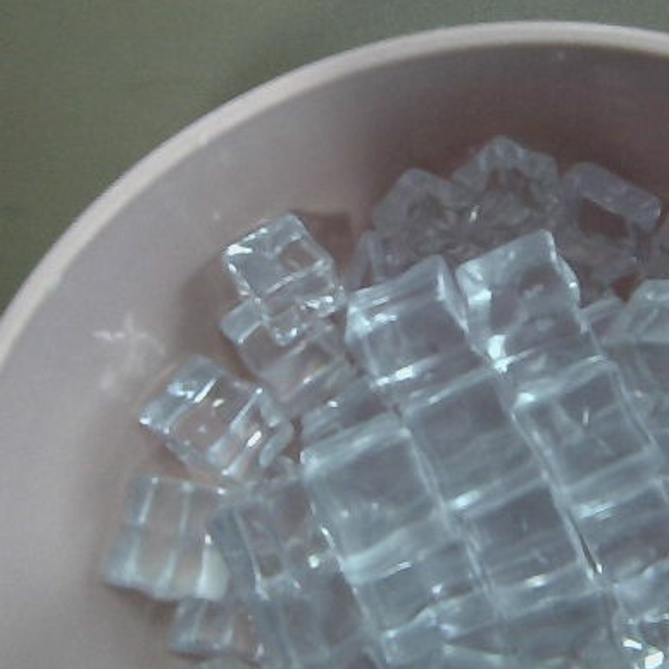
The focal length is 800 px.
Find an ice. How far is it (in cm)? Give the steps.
Position in the image: (218, 419)
Edges: (172, 378), (266, 466)
Size in pixels = √((266 − 172)² + (466 − 378)²) = 129 px
Physical size ≈ 2.9 cm
Distance = focal length × physical size / size in pixels = 800 × 2.9 / 129 = 18.0 cm
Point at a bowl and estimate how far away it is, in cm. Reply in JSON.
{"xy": [19, 626], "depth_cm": 14.8}
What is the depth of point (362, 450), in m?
0.158
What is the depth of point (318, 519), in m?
0.162
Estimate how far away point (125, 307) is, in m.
0.151
